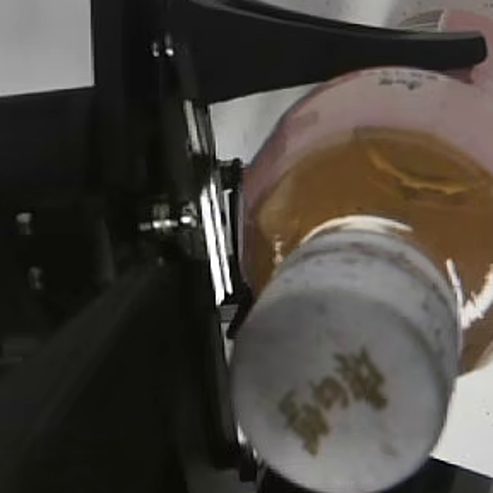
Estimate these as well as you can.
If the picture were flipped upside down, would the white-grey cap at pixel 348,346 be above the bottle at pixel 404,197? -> yes
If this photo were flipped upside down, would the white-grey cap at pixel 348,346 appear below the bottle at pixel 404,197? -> no
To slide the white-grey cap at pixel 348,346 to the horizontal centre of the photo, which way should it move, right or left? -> left
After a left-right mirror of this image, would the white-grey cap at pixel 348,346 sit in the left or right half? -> left
